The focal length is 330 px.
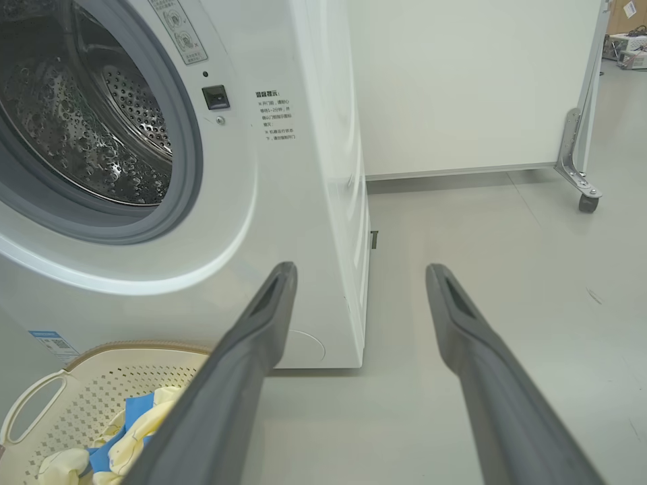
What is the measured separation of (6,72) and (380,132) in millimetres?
736

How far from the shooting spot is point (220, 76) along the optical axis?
30.0 cm

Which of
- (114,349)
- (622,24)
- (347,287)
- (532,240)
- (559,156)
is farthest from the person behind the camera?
(622,24)

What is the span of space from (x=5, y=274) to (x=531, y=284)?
34.52 inches

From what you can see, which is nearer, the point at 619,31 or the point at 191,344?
the point at 191,344

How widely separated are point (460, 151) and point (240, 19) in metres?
0.79

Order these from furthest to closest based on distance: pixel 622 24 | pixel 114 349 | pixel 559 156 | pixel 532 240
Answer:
pixel 622 24, pixel 559 156, pixel 532 240, pixel 114 349

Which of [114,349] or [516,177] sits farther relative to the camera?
[516,177]

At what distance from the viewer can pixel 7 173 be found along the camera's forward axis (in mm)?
416

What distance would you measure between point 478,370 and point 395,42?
87.1 centimetres

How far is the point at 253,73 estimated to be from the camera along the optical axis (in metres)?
0.28

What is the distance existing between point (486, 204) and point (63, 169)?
912 millimetres

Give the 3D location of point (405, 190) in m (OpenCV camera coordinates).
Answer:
(0.253, -0.161, 1.029)

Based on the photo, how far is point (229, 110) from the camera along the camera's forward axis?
0.32 metres

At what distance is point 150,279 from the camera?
0.47 metres

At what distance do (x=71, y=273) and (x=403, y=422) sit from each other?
1.679 feet

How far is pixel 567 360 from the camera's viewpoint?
0.50 metres

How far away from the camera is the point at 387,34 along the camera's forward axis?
30.04 inches

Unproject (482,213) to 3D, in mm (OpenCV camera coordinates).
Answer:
(422, -76, 865)

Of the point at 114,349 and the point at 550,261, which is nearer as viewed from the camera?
the point at 114,349

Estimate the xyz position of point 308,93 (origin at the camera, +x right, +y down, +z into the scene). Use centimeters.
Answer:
(-1.3, -12.8, 28.8)

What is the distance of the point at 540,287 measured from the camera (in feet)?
2.07

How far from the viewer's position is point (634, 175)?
89.4 cm
